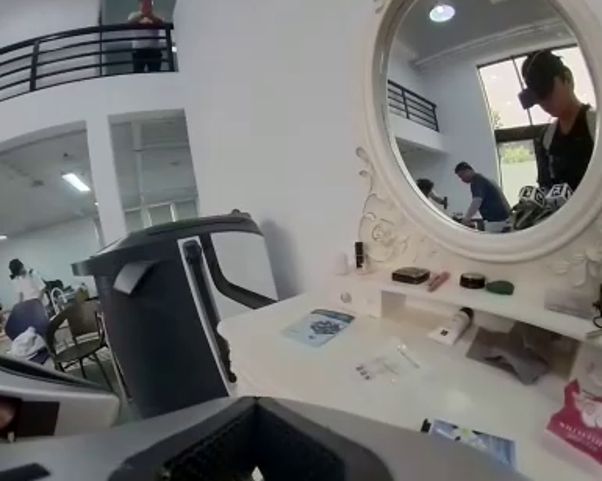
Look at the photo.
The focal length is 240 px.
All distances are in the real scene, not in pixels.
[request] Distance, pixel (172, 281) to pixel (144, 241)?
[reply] 0.157 m.
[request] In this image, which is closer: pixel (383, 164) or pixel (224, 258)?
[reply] Pixel (383, 164).
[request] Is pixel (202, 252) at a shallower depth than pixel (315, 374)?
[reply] No.
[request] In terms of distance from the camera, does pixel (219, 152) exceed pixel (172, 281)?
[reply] Yes.
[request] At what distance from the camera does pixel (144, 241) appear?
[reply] 0.634 m.
